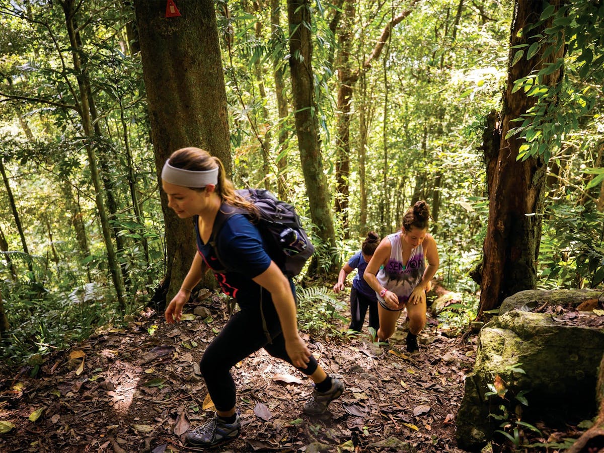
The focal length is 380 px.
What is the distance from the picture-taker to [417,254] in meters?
4.71

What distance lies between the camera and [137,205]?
5.89 metres

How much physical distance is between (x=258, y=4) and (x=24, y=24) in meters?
5.25

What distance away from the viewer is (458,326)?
18.9 ft

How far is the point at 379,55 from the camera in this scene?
12562mm

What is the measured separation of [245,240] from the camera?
2.17m

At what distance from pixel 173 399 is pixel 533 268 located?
14.7ft

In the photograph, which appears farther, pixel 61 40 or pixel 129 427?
pixel 61 40

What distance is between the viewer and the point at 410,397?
3783 mm

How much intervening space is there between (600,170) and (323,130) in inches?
211

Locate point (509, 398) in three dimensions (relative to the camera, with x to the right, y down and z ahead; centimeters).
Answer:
(149, 124, 274)

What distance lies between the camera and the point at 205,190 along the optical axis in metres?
2.26

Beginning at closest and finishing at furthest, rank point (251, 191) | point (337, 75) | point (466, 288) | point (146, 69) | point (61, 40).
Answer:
point (251, 191) < point (146, 69) < point (61, 40) < point (466, 288) < point (337, 75)

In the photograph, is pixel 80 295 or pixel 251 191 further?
pixel 80 295

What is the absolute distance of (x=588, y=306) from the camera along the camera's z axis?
328cm

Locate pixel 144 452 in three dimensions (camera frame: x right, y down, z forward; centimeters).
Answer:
(-114, 163, 277)

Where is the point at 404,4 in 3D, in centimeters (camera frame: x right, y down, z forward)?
(324, -702, 1207)

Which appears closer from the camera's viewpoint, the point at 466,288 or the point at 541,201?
the point at 541,201

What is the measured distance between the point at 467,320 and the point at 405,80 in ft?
35.4

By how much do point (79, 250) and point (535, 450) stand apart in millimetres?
14027

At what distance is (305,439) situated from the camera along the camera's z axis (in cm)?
296

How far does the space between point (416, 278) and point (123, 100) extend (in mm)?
5970

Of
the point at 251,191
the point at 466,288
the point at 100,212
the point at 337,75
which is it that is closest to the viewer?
the point at 251,191
